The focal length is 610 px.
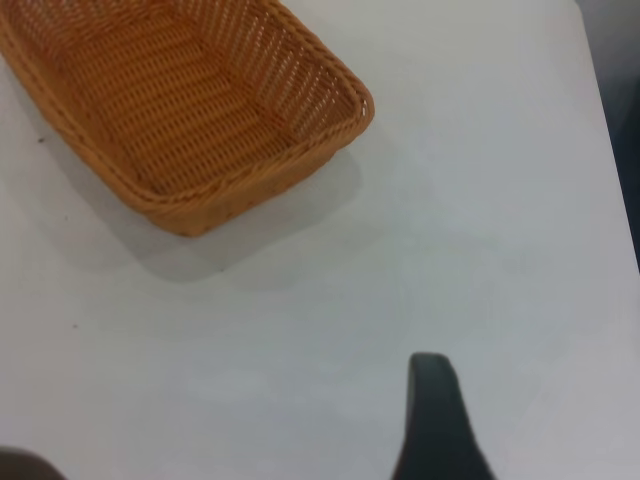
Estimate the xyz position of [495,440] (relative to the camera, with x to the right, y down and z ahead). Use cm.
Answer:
(12.7, 13.8, 43.2)

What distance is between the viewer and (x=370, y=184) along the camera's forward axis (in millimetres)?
533

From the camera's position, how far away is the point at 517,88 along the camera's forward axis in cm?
61.7

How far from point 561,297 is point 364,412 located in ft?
0.637

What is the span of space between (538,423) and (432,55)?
0.375 metres

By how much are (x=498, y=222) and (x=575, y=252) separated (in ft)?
0.225

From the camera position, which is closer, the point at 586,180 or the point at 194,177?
the point at 194,177

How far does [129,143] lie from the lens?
51.2cm

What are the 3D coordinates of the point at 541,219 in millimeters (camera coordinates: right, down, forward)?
(199, -22, 537)

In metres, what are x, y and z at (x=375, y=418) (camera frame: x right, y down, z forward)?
(0.043, 0.122, 0.429)

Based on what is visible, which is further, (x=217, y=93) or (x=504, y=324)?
(x=217, y=93)

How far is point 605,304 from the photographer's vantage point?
0.500 meters

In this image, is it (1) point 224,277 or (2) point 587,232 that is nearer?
(1) point 224,277

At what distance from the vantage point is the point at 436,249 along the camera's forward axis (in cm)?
50.7

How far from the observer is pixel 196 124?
0.531 m

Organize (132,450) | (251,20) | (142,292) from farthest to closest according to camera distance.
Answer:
(251,20) → (142,292) → (132,450)

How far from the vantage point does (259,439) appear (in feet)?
1.353

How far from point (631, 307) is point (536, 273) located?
0.080 m

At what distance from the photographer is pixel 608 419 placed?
45.0 centimetres

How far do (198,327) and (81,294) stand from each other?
89 millimetres

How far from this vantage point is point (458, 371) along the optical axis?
45.5 centimetres

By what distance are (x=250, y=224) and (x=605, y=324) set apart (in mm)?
296

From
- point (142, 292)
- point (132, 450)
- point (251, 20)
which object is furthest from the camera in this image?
point (251, 20)
